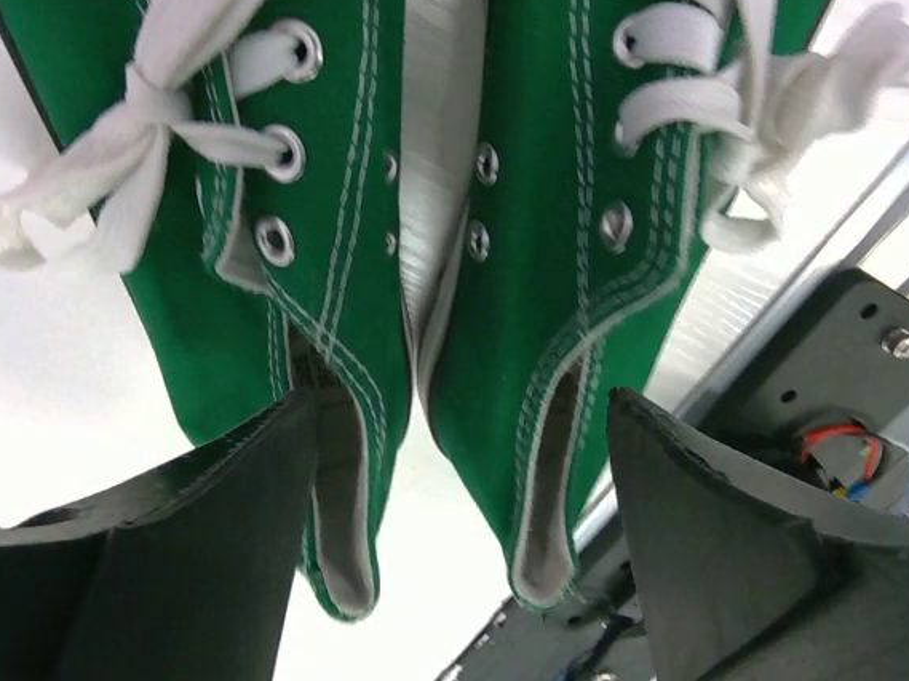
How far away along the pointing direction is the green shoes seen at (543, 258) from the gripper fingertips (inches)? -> About 0.5 inches.
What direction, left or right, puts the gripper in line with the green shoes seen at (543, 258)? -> Right.
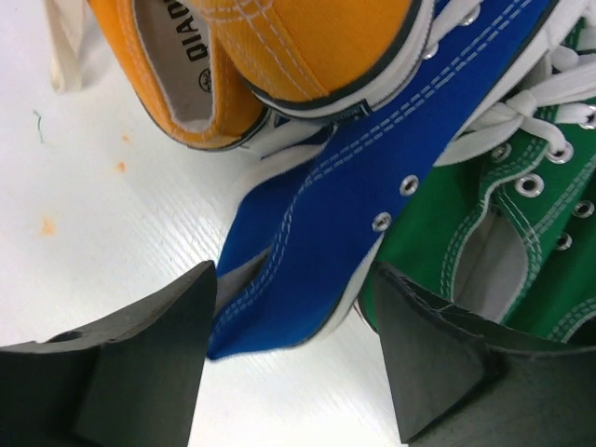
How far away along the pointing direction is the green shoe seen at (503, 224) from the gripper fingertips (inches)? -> About 0.6 inches.
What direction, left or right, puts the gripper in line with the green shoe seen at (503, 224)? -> Right.
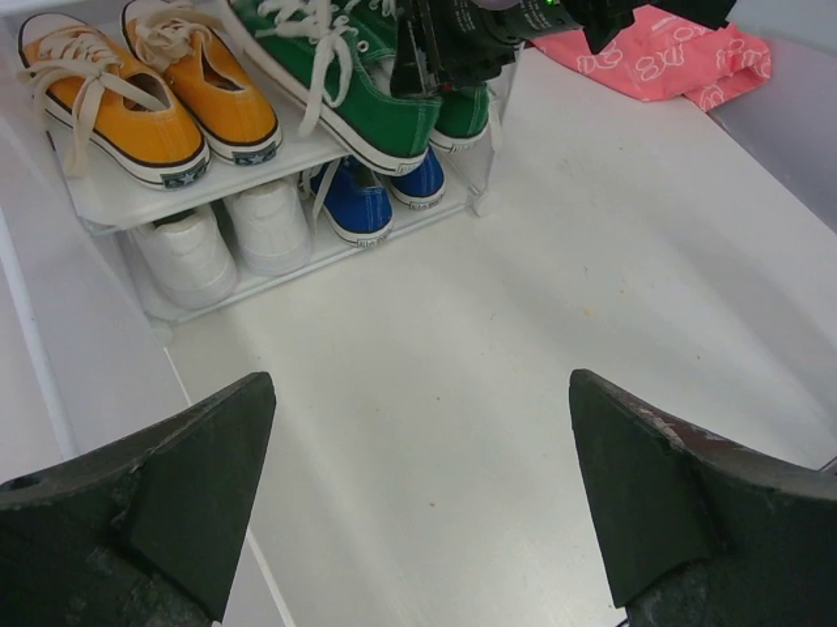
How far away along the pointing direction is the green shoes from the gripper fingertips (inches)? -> About 13.9 inches.
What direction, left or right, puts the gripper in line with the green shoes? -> Left.
